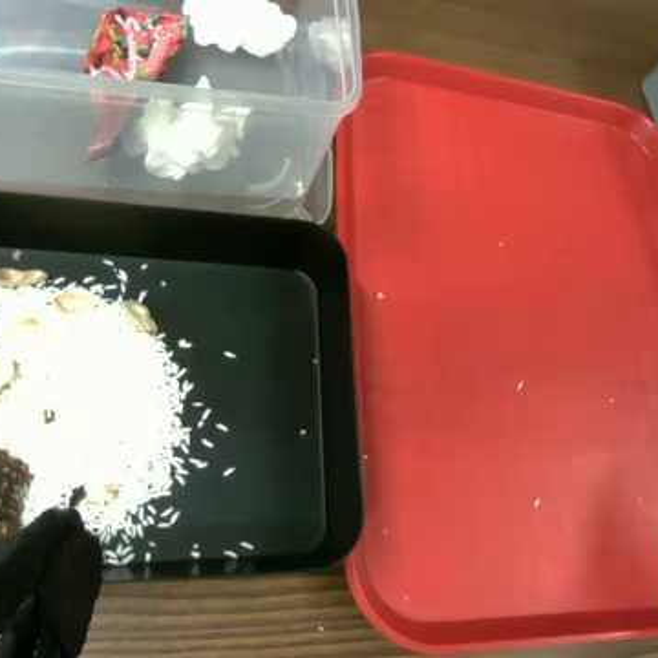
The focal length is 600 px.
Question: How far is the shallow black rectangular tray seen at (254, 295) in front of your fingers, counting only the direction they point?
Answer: Around 25.5cm to go.

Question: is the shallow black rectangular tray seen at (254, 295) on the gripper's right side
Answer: no

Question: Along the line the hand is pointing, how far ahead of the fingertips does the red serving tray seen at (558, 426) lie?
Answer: That'd be 24.3cm.

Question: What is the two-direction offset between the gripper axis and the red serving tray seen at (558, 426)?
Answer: Move the gripper 11.2cm right and 14.9cm down.

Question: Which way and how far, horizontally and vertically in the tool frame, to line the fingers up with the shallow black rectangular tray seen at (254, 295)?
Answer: You'd move 7.6cm left and 6.4cm down.

